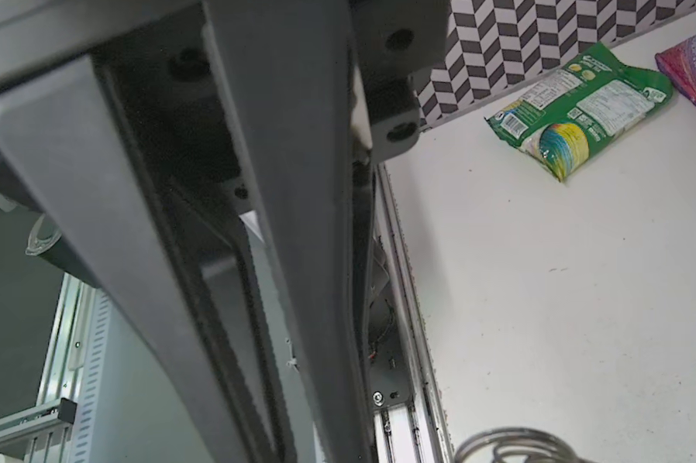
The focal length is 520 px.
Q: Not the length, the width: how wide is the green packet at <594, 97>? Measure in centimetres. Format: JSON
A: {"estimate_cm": 15.4}
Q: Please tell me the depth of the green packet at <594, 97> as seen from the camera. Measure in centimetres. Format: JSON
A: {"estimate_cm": 59.6}
